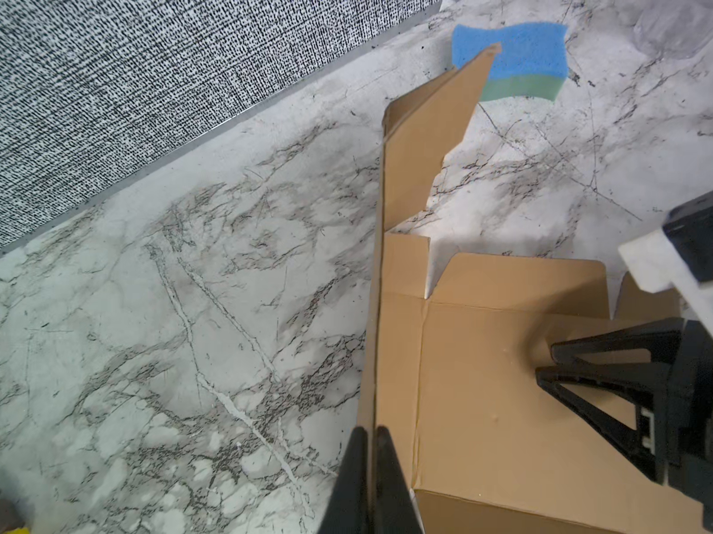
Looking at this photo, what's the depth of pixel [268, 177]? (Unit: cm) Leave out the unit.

33.9

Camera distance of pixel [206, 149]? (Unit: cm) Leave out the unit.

36.6

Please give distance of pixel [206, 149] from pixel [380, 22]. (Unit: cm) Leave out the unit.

26.4

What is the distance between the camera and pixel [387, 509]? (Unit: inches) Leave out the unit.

2.4

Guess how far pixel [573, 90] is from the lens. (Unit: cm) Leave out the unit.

30.5

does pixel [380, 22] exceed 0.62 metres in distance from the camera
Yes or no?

No.

